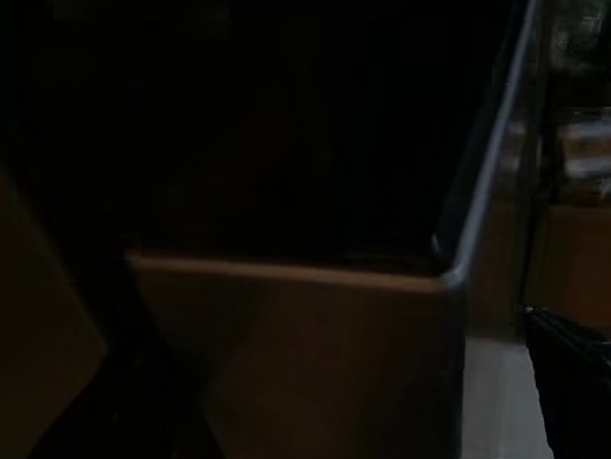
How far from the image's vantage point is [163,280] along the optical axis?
80mm

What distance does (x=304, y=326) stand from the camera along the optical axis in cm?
8.2

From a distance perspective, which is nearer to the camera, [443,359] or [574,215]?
[443,359]

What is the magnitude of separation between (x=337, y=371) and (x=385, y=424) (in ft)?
0.057

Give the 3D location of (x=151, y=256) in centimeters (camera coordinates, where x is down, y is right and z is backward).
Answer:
(0.4, -2.2, -7.9)

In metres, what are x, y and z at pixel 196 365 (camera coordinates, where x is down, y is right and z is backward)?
(0.022, -0.018, -0.088)

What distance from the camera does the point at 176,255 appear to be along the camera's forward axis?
80mm

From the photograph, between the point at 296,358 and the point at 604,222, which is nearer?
the point at 296,358

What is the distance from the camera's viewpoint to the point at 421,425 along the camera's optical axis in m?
0.093

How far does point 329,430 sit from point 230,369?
22 mm

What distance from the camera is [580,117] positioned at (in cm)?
93.0

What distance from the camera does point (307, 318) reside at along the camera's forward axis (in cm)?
8.0

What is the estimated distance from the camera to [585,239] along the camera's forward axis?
34.01 inches

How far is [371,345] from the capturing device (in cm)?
8.2

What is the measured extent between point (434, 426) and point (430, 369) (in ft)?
0.052

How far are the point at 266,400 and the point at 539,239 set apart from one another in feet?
2.921

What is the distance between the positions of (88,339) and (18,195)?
29mm

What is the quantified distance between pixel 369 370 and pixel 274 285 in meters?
0.022

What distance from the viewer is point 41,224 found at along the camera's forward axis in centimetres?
8.0

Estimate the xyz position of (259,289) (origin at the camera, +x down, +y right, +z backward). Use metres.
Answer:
(0.009, -0.007, -0.080)
